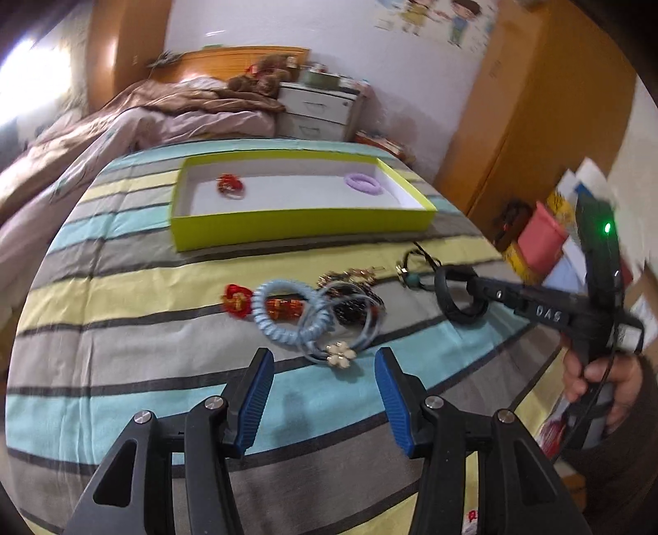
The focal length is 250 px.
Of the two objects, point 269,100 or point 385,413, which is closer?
point 385,413

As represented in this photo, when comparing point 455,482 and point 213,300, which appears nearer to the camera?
point 455,482

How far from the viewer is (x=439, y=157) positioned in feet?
4.671

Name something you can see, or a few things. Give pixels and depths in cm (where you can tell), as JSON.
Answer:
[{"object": "blue coil tie", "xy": [280, 317]}, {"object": "flower tie", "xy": [340, 356]}, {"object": "red hair tie", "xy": [231, 186]}, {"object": "lime-green tray", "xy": [304, 224], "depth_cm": 21.9}, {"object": "black band", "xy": [457, 301]}, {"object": "purple coil tie", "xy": [364, 182]}]

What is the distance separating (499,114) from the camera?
2.117 ft

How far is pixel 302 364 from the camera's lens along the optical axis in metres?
0.151

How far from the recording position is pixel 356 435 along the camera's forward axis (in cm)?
12.6

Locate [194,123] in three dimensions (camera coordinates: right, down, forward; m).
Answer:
(-0.485, -0.603, 0.689)

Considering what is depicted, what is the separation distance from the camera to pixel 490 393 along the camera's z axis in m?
0.156

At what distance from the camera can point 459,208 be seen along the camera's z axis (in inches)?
38.06

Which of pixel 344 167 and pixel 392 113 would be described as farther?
pixel 392 113

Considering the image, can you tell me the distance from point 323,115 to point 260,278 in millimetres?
1210

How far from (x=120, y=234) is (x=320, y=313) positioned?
8.32 inches

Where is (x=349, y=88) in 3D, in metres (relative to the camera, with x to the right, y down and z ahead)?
(0.116, -1.014, 0.985)

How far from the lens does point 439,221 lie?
320mm

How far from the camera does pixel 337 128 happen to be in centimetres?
108.9

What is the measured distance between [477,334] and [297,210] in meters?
0.191

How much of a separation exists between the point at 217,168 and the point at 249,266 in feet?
0.574
